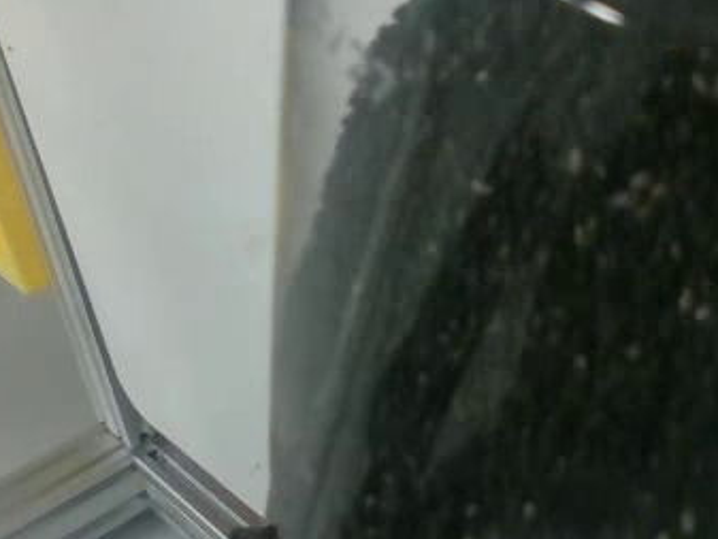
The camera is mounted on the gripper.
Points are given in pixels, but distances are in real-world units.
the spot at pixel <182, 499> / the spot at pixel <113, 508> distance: 6.9 cm.
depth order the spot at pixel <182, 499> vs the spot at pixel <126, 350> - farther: The spot at pixel <182, 499>.
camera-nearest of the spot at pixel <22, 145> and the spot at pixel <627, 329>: The spot at pixel <627, 329>.
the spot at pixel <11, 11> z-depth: 63.0 cm.
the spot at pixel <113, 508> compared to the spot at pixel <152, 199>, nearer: The spot at pixel <152, 199>.
